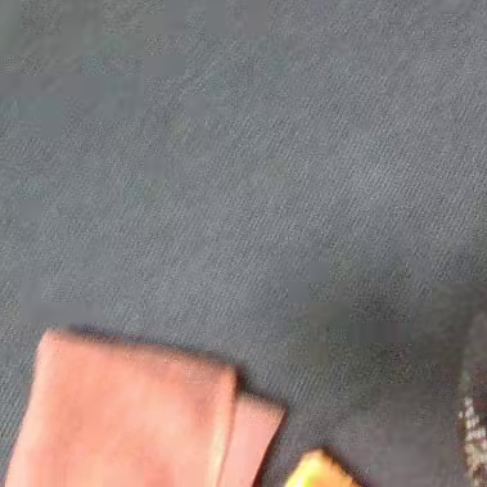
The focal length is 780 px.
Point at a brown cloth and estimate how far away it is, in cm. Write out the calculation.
Pixel: (121, 415)
Opposite edges: (27, 408), (267, 446)
Size in pixels = sqrt((267 - 27)**2 + (446 - 408)**2) = 243 px
Actual size ~ 9.6 cm
Depth = focal length * actual size / size in pixels = 780 * 9.6 / 243 = 30.8 cm
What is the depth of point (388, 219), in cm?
34.4
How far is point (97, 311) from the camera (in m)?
0.339
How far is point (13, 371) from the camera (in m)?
0.337
